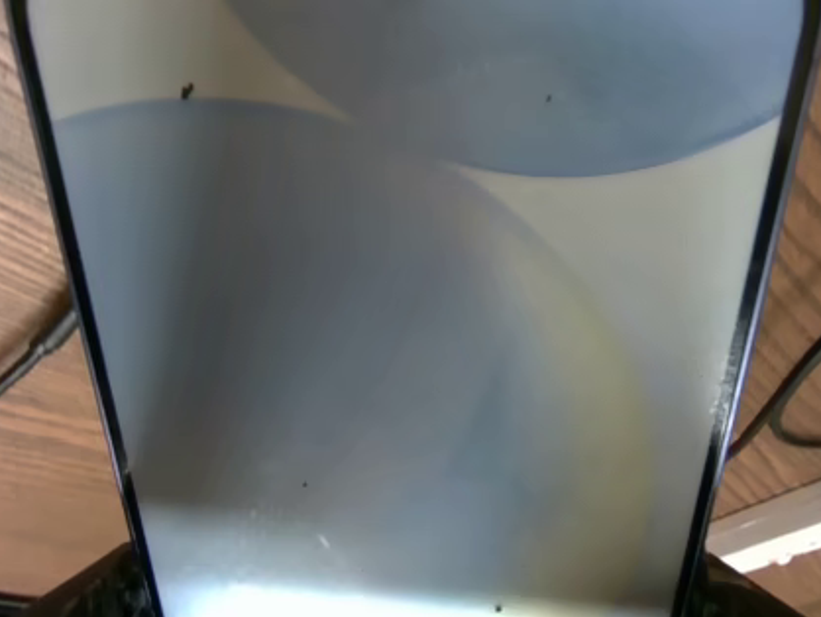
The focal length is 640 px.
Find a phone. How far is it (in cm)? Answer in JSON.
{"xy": [419, 205], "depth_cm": 6.2}
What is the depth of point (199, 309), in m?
0.067
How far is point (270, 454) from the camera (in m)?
0.074
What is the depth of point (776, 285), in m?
0.220
